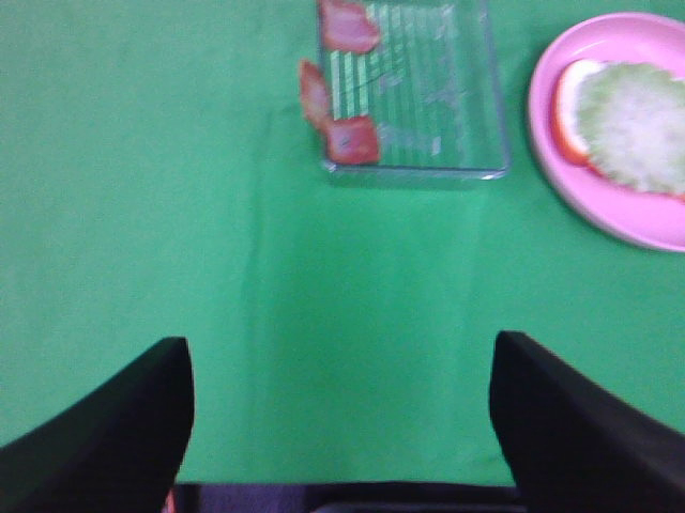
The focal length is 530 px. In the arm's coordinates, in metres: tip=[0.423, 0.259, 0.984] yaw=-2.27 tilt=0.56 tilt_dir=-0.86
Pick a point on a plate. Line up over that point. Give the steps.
Plate: pixel (645, 219)
Spot straight below the gripper: (294, 344)
Error right in the image ≈ 0.273 m
Error up in the image ≈ 0.101 m
Image right, in the arm's axes = (cos(yaw), sin(yaw)) = (cos(-2.27), sin(-2.27)) = (-0.644, -0.765)
Image up, in the arm's axes = (-sin(yaw), cos(yaw)) = (0.765, -0.644)
Move = error right · image right + error up · image up = 0.273 · (-0.644, -0.765) + 0.101 · (0.765, -0.644) = (-0.099, -0.274) m
Goal = tip + move = (0.423, 0.259) + (-0.099, -0.274) = (0.324, -0.015) m
Distance to move = √((-0.099)² + (-0.274)²) = 0.291 m
Lined up before moving (within 0.02 m)? 0.291 ≥ 0.02, so no
